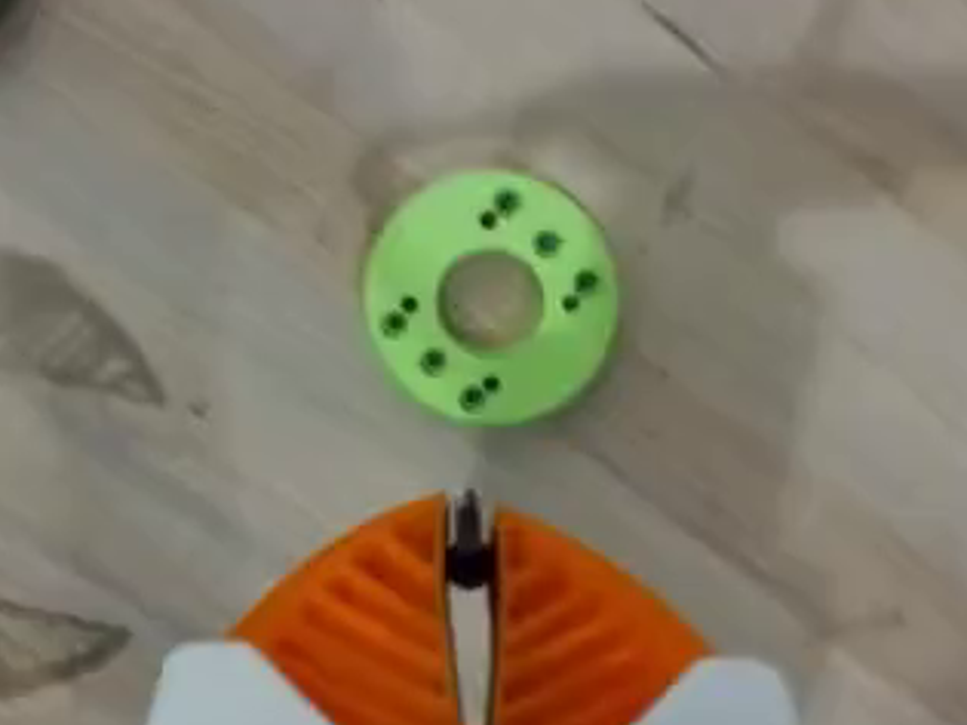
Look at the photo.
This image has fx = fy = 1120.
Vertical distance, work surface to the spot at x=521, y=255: 2 cm
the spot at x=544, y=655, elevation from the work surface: 29 cm
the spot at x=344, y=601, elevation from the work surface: 28 cm
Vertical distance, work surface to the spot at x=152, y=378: 0 cm
